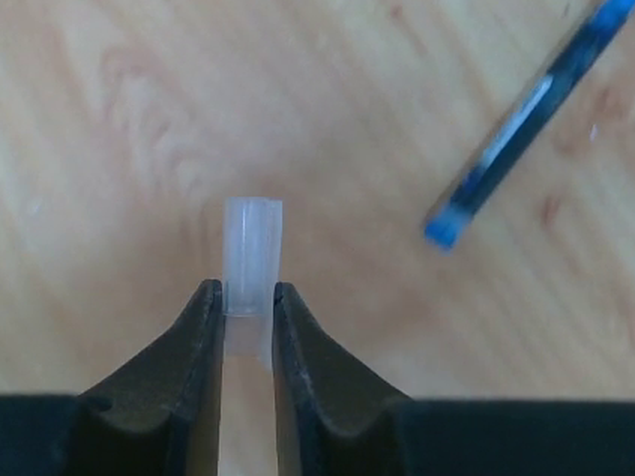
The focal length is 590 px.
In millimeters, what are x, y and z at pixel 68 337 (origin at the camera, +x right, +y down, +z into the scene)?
(-83, 33, 188)

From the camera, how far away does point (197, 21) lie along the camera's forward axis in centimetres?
18.3

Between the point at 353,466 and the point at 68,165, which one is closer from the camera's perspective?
the point at 353,466

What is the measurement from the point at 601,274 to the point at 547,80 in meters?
0.061

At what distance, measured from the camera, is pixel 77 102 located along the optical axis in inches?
7.25

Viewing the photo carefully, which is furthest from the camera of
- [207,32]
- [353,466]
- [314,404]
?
[207,32]

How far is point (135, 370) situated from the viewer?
0.088 metres

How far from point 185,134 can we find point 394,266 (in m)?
0.079

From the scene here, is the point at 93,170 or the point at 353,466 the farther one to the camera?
the point at 93,170

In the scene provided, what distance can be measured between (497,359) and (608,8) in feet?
0.364

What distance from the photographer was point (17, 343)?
0.188m

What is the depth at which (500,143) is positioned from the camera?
18.2cm

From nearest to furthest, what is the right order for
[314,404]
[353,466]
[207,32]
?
[353,466], [314,404], [207,32]

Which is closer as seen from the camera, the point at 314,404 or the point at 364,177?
the point at 314,404

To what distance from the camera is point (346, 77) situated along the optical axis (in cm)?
18.5

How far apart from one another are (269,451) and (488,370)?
7.4 cm

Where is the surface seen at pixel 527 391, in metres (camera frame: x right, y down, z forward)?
(0.065, 0.047, 0.190)

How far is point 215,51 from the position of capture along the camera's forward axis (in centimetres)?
18.4

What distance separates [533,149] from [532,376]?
0.070 m

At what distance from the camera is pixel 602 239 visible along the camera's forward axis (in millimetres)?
188

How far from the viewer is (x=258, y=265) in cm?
15.0

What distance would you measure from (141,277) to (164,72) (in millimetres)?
67

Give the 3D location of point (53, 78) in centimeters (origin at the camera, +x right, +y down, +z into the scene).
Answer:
(-8.7, -5.3, 18.4)
